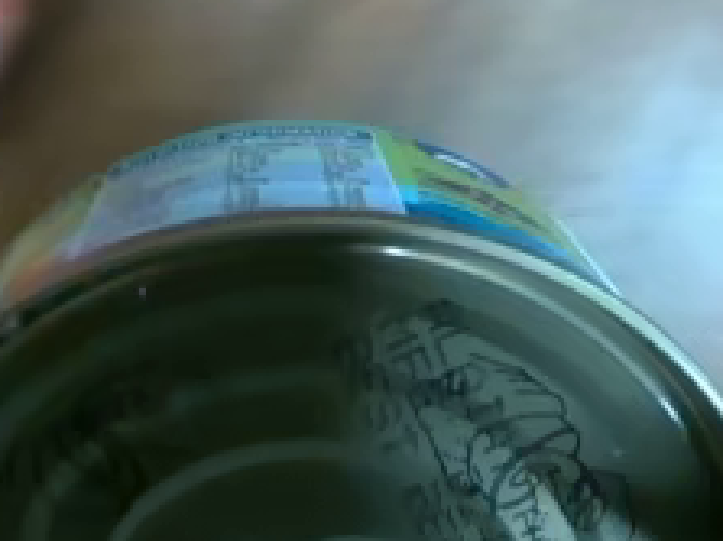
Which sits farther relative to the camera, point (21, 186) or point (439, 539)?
point (21, 186)

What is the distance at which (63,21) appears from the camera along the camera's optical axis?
0.18 m

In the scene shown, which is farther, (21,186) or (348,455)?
(21,186)

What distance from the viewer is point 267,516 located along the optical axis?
0.249ft

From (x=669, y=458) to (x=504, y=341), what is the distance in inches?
0.61

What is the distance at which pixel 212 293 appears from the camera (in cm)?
7.1

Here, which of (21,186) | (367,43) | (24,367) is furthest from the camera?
(367,43)

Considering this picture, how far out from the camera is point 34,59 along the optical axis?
6.85 inches

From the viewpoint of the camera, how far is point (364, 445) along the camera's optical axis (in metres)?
0.07

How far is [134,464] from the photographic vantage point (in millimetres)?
74

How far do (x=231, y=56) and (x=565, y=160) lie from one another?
0.08 metres

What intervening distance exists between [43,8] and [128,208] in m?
0.11

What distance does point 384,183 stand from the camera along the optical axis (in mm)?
79

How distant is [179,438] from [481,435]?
2.1 centimetres

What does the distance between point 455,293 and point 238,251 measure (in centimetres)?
1.5

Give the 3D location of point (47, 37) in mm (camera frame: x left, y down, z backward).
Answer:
(54, -40, -176)

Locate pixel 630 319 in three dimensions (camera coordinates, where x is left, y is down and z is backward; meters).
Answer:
(-0.018, 0.003, -0.074)

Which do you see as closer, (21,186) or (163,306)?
(163,306)

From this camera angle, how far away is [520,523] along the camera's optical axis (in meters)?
0.08

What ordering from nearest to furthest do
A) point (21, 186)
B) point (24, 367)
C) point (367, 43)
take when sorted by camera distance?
1. point (24, 367)
2. point (21, 186)
3. point (367, 43)

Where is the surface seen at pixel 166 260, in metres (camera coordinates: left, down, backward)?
(0.013, -0.001, -0.070)

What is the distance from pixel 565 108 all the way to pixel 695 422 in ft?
0.56

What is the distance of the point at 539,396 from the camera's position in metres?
0.07
